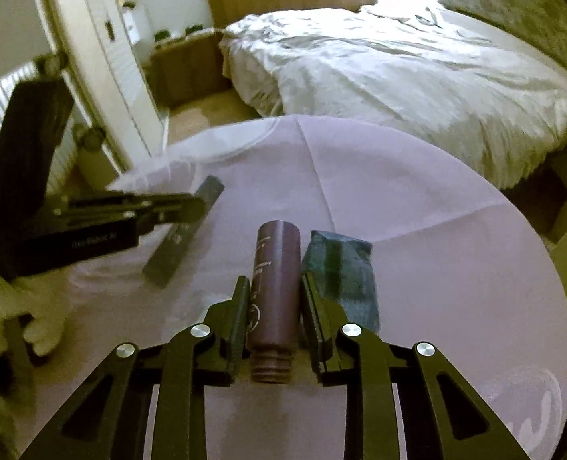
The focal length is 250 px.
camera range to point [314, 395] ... 120 millimeters.
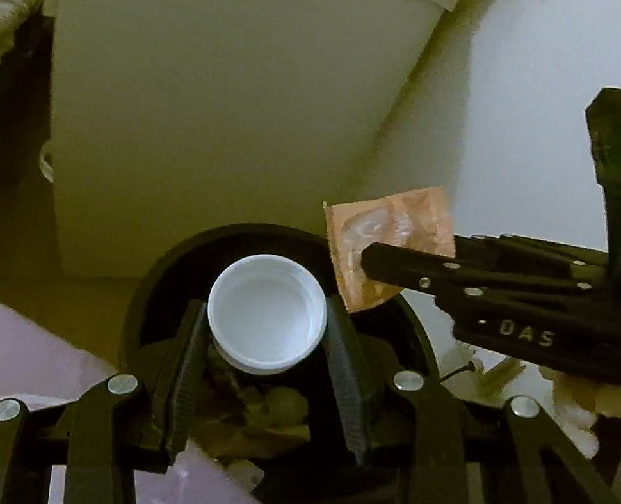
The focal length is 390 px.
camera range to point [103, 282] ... 778 millimeters.
